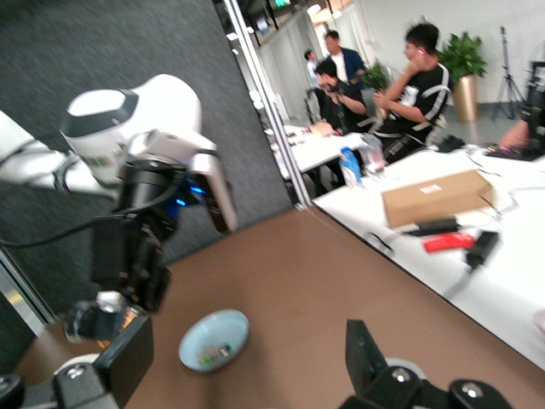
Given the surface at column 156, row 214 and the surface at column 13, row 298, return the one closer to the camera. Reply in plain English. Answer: Looks like the surface at column 156, row 214.
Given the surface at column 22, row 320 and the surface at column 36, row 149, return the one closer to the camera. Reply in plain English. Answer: Looks like the surface at column 36, row 149.
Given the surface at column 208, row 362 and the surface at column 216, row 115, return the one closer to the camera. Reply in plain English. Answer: Looks like the surface at column 208, row 362.
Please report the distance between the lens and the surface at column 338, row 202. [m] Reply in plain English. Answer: The camera is 1.36 metres from the surface at column 338, row 202.
